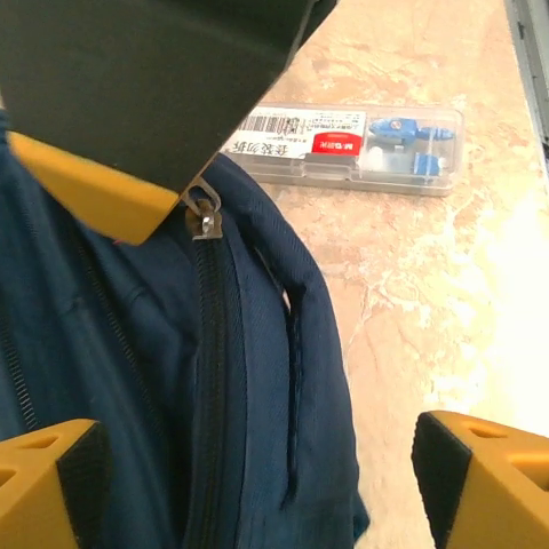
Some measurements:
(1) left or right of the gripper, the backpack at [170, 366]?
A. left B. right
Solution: A
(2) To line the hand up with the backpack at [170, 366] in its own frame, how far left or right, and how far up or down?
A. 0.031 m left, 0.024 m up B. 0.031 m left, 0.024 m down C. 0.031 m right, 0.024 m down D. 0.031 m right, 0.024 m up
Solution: B
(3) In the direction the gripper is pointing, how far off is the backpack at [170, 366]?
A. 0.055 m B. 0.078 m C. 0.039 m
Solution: A
